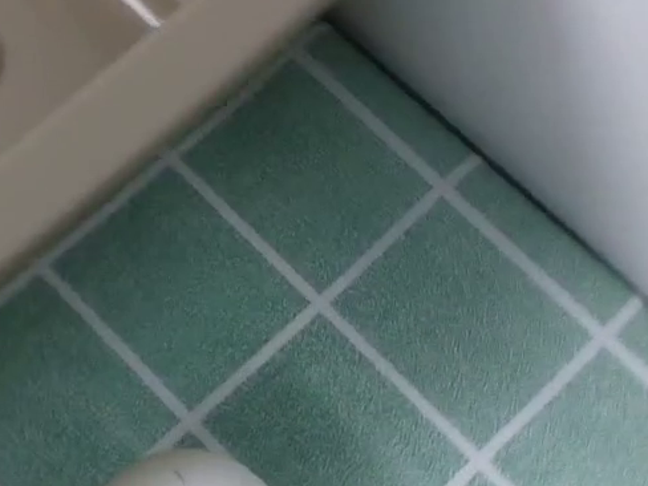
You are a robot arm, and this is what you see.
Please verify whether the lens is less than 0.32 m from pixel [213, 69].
yep

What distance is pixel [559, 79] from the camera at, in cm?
26.2 cm from the camera.

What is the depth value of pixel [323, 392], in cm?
25.1 cm.

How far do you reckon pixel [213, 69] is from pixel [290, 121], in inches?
Approximately 3.9 in.

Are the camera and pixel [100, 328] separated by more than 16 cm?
yep

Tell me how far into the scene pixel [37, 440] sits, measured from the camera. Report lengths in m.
That's 0.239 m.

